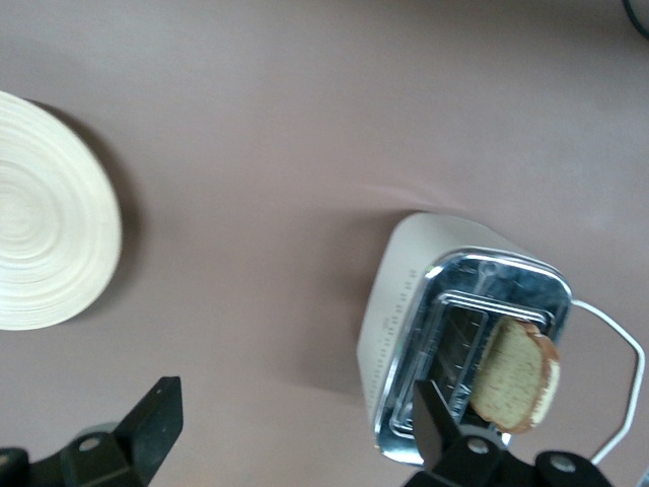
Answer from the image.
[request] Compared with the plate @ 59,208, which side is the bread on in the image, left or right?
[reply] Right
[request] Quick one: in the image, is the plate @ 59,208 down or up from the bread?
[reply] Up
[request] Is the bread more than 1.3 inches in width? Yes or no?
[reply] Yes
